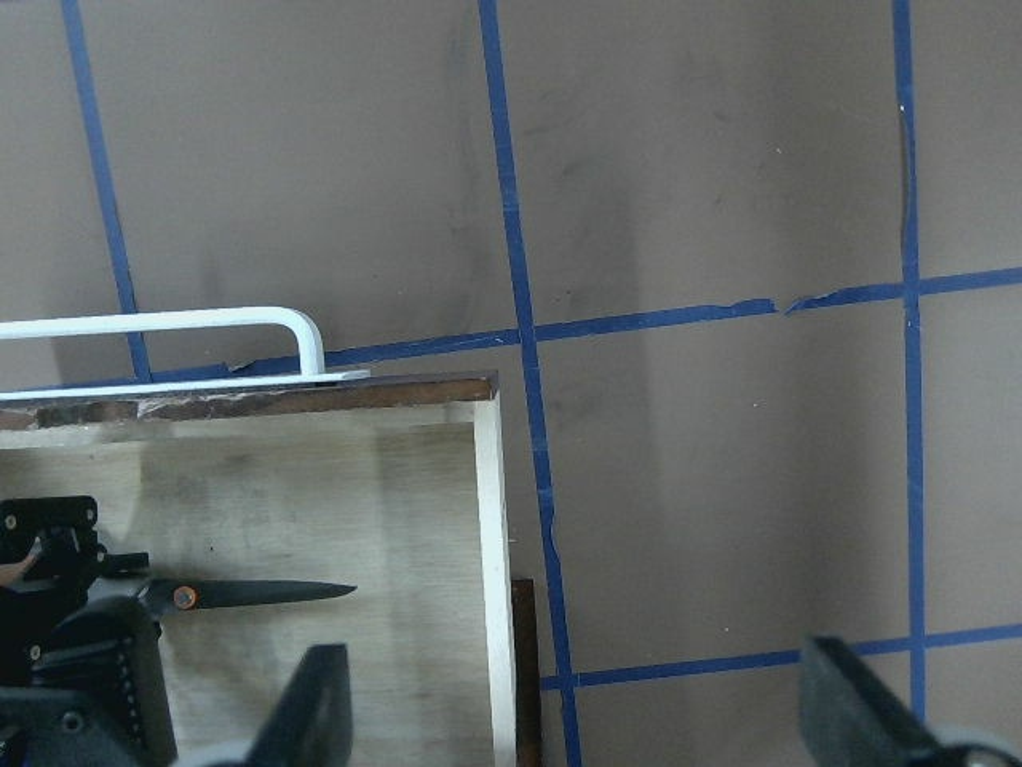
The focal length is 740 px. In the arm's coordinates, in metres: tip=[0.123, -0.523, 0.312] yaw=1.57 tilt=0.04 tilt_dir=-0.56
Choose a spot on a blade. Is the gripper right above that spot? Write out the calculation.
Blade: pixel (165, 595)
Where the gripper would land: (544, 413)
Gap right in the image ≈ -0.185 m
Gap up in the image ≈ -0.064 m
Image right, in the arm's axes = (cos(yaw), sin(yaw)) = (cos(1.57), sin(1.57)) = (0.001, 1.000)
Image up, in the arm's axes = (-sin(yaw), cos(yaw)) = (-1.000, 0.001)
Move = gap right · image right + gap up · image up = -0.185 · (0.001, 1.000) + (-0.064) · (-1.000, 0.001) = (0.064, -0.185) m
New position = tip + move = (0.123, -0.523) + (0.064, -0.185) = (0.187, -0.708) m
Length of the move = √(0.064² + (-0.185)²) = 0.196 m
Lined up (within 0.02 m)? 0.196 ≥ 0.02, so no
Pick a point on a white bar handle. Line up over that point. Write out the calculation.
White bar handle: pixel (243, 315)
Where the gripper would land: (544, 413)
Gap right in the image ≈ -0.130 m
Gap up in the image ≈ 0.070 m
Image right, in the arm's axes = (cos(yaw), sin(yaw)) = (cos(1.57), sin(1.57)) = (0.001, 1.000)
Image up, in the arm's axes = (-sin(yaw), cos(yaw)) = (-1.000, 0.001)
Move = gap right · image right + gap up · image up = -0.130 · (0.001, 1.000) + 0.070 · (-1.000, 0.001) = (-0.070, -0.130) m
New position = tip + move = (0.123, -0.523) + (-0.070, -0.130) = (0.053, -0.653) m
Length of the move = √((-0.070)² + (-0.130)²) = 0.148 m
Lined up before the move (within 0.02 m)? 0.148 ≥ 0.02, so no
